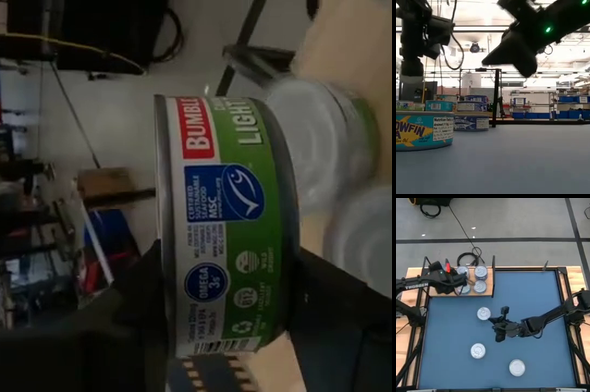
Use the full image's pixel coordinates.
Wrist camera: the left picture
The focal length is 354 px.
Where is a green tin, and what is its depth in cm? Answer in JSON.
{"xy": [223, 222], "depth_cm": 8.2}
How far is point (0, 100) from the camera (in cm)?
488.7
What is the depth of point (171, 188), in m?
0.08
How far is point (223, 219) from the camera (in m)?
0.08
